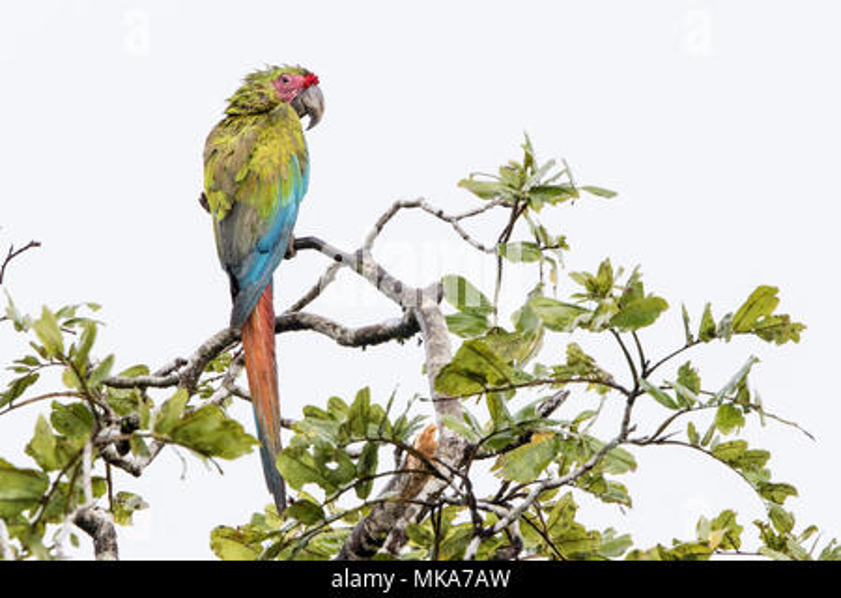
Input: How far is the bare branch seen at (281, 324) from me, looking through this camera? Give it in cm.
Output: Maybe 256.6 cm.
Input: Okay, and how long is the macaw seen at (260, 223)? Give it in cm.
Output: I'd say 83.2 cm.
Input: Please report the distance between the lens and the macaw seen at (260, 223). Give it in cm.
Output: 275.1 cm, roughly.
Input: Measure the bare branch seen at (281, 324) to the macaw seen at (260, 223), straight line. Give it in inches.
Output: Roughly 10.5 in.
